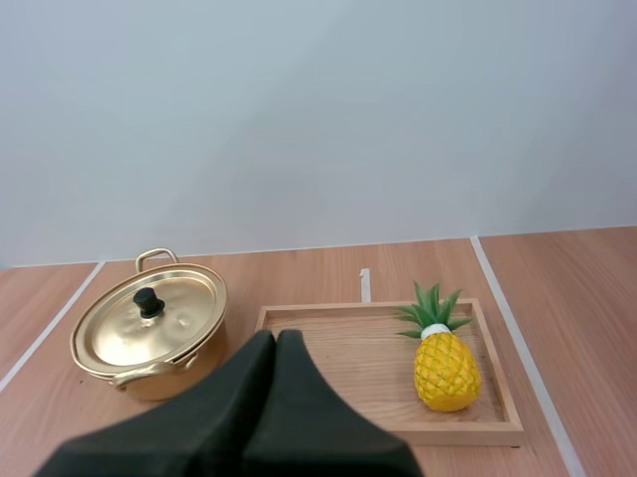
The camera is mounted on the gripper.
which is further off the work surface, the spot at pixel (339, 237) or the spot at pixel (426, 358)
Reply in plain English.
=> The spot at pixel (426, 358) is higher.
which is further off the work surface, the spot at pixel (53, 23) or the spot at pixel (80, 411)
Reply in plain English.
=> It's the spot at pixel (53, 23).
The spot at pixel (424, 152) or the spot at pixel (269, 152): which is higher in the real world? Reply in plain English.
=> It's the spot at pixel (269, 152).
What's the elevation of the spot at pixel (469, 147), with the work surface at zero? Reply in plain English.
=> It's 5.6 inches up.
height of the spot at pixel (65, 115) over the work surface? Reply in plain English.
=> Its height is 9.8 inches.
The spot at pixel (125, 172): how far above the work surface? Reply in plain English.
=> It's 6.2 inches up.
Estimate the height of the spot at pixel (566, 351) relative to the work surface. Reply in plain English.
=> Its height is 0.0 inches.
